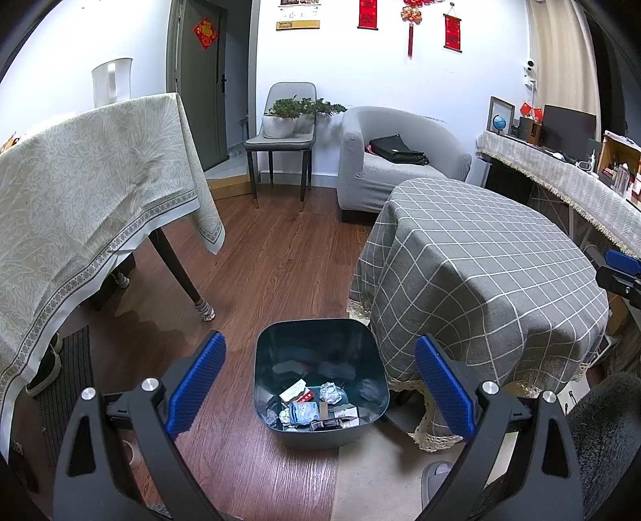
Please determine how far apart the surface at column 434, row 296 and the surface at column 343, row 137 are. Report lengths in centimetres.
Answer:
Around 104.4 centimetres.
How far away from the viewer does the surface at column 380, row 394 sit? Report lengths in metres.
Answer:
Around 0.395 metres.
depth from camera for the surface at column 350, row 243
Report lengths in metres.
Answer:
Roughly 1.245 metres.
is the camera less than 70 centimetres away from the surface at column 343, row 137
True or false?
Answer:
false
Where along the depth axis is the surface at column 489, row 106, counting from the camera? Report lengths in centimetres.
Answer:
Its depth is about 124.5 centimetres.
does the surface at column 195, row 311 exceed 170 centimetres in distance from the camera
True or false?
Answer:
false
